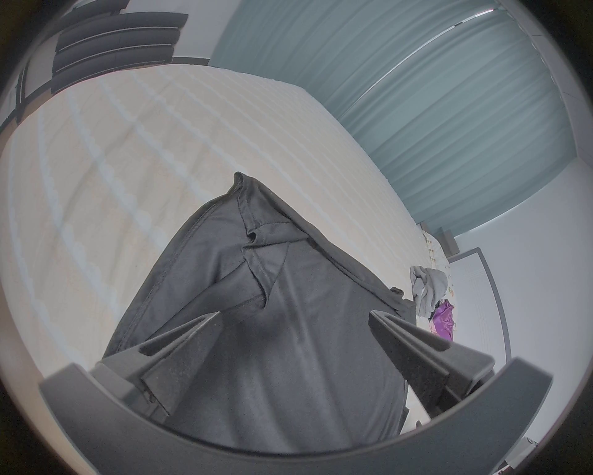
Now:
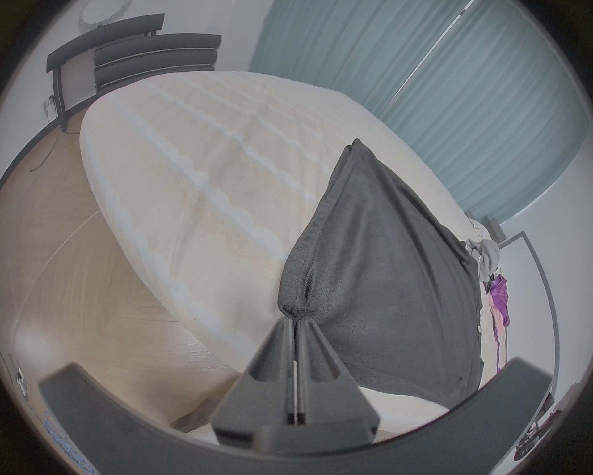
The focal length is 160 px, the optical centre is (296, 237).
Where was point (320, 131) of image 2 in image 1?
[193, 157]
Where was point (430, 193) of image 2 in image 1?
[372, 218]
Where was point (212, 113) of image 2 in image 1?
[59, 166]
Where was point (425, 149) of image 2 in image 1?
[384, 157]
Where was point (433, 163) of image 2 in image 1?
[391, 171]
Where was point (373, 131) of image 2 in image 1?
[314, 137]
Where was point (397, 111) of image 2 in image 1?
[361, 113]
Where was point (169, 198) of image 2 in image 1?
out of view
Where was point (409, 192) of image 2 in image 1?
[318, 242]
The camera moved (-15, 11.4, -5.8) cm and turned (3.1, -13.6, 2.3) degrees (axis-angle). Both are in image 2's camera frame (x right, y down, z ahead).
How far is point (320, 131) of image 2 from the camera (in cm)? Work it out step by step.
Same point in image 1: (193, 157)
Lens distortion: too large to triangulate
Depth ~ 28.4 cm
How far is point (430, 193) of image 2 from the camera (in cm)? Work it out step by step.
Same point in image 1: (372, 218)
Lens distortion: too large to triangulate
Depth ~ 47.7 cm
